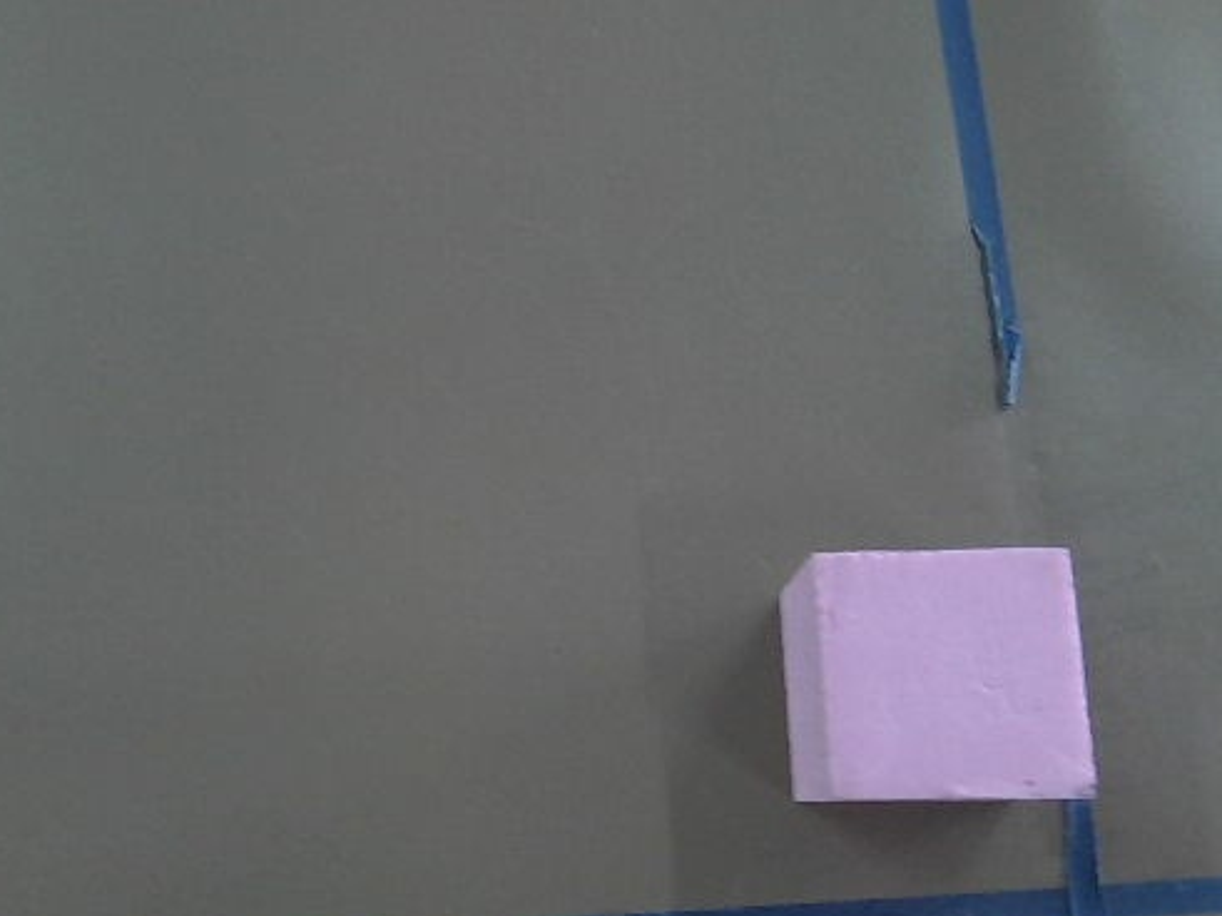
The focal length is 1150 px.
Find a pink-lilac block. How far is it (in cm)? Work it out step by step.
Pixel: (932, 663)
Edge pixels: (786, 680), (1082, 672)
Size in the image = sqrt((1082 - 786)^2 + (680 - 672)^2) = 296 px
Actual size: about 7.8 cm
Distance = focal length * actual size / size in the image = 1150 * 7.8 / 296 = 30.3 cm
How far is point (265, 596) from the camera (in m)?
0.365
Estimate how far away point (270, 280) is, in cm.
38.4
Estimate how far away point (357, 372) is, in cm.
37.7
